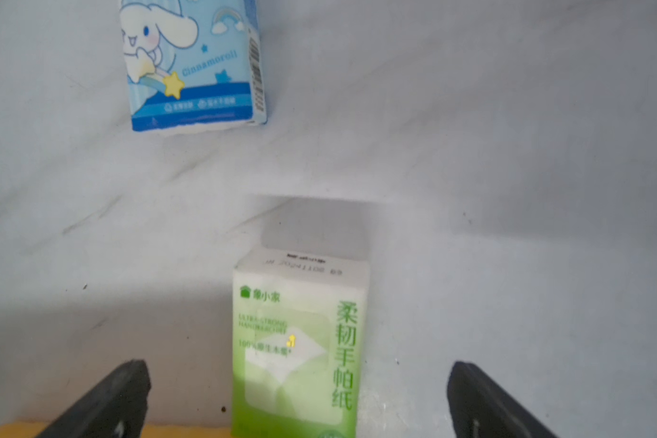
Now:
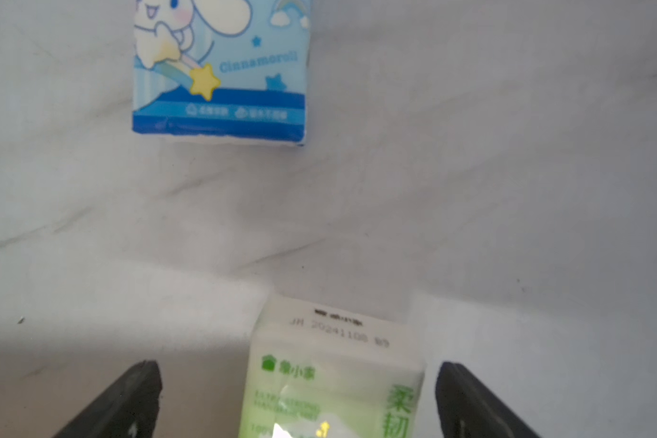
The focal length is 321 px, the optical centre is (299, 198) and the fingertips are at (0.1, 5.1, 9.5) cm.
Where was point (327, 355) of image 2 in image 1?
[290, 283]
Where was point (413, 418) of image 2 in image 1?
[361, 330]
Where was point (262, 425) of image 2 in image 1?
[246, 340]
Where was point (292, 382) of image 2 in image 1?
[264, 305]
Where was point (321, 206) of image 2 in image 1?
[288, 171]
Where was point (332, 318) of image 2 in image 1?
[300, 259]
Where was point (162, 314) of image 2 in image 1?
[179, 272]
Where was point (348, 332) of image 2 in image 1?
[309, 266]
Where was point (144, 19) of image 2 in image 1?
[129, 47]
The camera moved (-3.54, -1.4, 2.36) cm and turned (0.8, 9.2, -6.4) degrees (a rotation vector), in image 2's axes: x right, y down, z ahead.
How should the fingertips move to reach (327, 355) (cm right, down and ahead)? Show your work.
In image 1: (290, 283)
Lens distortion: small
With the camera's turn undone = (290, 283) rotated by (-0.8, -9.2, 6.4) degrees = (228, 285)
Disparity in x = 228 - 327 = -99 px
Pixels from centre = 228 - 299 = -71 px
Depth = (focal length * move right - pixels from centre * move ahead) / disparity = (321 * (-3.54) - (-71) * 2.36) / (-99) = (-1136.34 - (-167.56)) / (-99) = -968.78 / (-99) = 9.8 cm
Right of the camera ≈ 0.9 cm
Down from the camera ≈ 4.5 cm
Offset = (right, down, depth) - fingertips = (0.9, 4.5, 9.8) - (0.1, 5.1, 9.5) = (0.8, -0.6, 0.3) cm
Between the fingers? maybe
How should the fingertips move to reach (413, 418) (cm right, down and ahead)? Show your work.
In image 1: (361, 330)
Lens distortion: small
With the camera's turn undone = (361, 330) rotated by (-0.8, -9.2, 6.4) degrees = (294, 337)
Disparity in x = 294 - 413 = -119 px
Pixels from centre = 294 - 299 = -5 px
Depth = (focal length * move right - pixels from centre * move ahead) / disparity = (321 * (-3.54) - (-5) * 2.36) / (-119) = (-1136.34 - (-11.8)) / (-119) = -1124.54 / (-119) = 9.4 cm
Right of the camera ≈ 3.4 cm
Down from the camera ≈ 6.0 cm
Offset = (right, down, depth) - fingertips = (3.4, 6.0, 9.4) - (0.1, 5.1, 9.5) = (3.3, 0.9, -0.1) cm
Between the fingers? maybe
